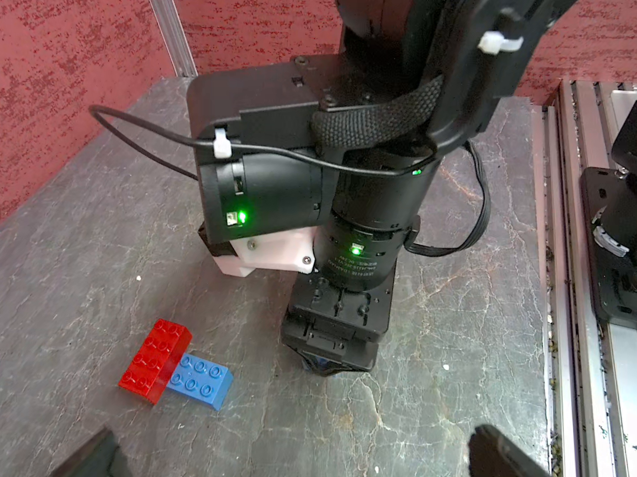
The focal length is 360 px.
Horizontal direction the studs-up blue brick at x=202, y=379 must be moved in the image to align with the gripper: right.
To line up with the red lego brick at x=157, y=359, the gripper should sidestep left.
